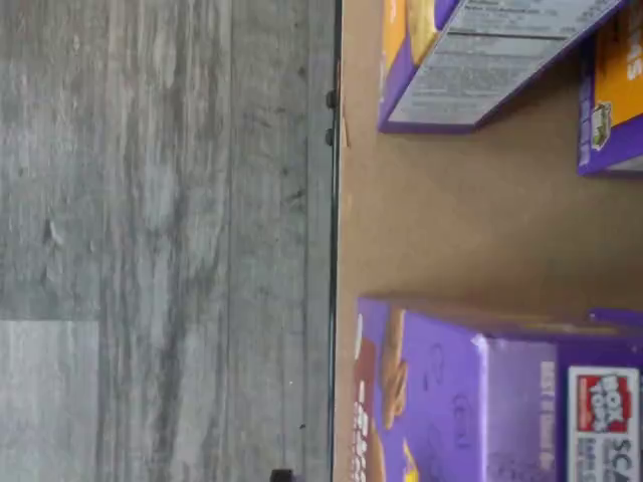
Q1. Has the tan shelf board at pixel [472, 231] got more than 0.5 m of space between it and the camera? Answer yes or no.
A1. no

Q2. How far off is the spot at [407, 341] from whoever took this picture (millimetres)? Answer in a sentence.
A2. In camera coordinates, the spot at [407, 341] has a depth of 171 mm.

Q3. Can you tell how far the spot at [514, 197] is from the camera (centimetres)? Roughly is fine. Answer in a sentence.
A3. The camera is separated from the spot at [514, 197] by 31 cm.

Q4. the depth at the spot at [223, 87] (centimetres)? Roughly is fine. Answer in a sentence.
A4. The depth of the spot at [223, 87] is 38 cm.

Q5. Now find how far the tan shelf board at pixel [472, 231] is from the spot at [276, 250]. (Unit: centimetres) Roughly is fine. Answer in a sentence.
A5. The distance from the spot at [276, 250] to the tan shelf board at pixel [472, 231] is 13 cm.

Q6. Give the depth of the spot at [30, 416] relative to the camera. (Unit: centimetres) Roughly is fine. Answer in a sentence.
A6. The range from the camera to the spot at [30, 416] is 36 cm.

